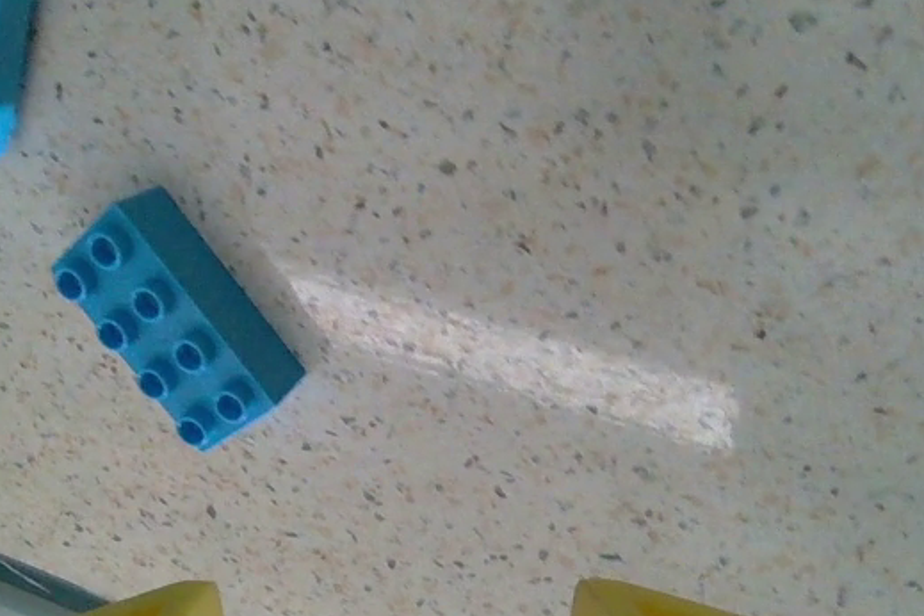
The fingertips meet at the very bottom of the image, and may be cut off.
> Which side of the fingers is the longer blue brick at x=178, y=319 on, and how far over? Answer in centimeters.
left by 5.3 centimeters
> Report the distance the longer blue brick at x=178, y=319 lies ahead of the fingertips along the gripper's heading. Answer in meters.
roughly 0.091 meters
